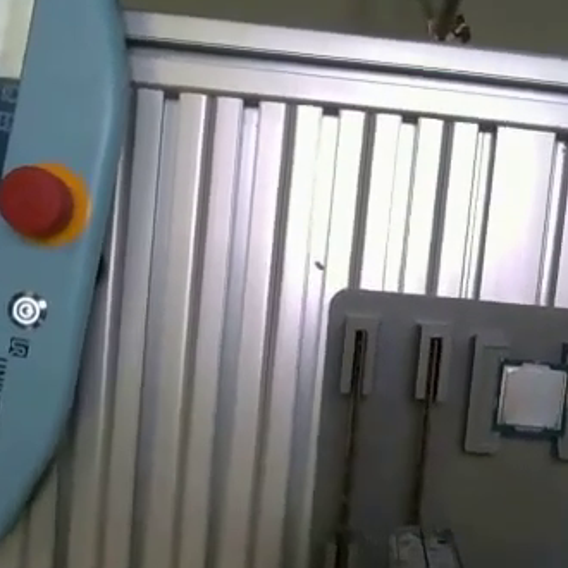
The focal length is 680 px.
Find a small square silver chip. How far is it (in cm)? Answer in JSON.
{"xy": [530, 398], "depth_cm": 33.6}
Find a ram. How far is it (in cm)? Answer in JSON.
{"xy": [424, 455], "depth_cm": 34.2}
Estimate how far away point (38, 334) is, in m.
0.313
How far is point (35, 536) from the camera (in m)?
0.355
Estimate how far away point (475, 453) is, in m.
0.348
